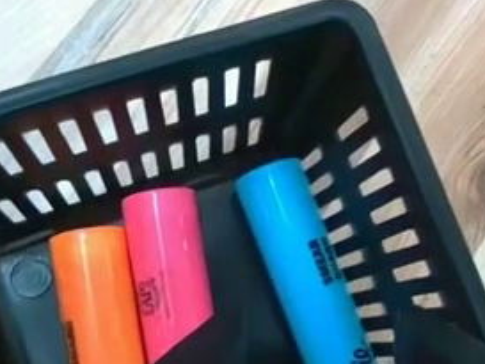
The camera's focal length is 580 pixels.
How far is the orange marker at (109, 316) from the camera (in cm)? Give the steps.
True span ≈ 1.6 cm
Endpoints: (65, 324), (135, 313)
Span in the image = √((135 - 65)² + (324 - 313)²) = 71 px
Distance from the camera = focal length · true span / span in the image = 580 · 1.6 / 71 = 13.1 cm
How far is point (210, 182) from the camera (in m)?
0.158
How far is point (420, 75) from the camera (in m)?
0.174
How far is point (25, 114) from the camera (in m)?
0.106
